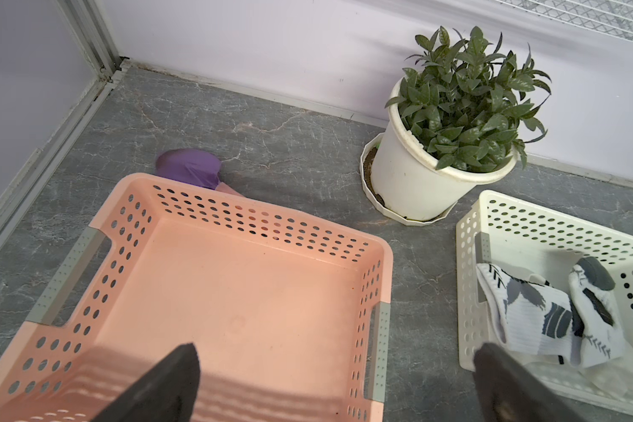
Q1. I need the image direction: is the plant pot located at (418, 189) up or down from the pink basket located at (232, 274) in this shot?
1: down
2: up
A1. 2: up

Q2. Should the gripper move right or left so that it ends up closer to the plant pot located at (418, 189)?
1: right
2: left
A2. 1: right

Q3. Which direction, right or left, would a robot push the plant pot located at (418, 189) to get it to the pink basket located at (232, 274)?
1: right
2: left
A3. 2: left

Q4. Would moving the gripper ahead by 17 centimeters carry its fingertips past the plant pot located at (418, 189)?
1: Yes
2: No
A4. 2: No

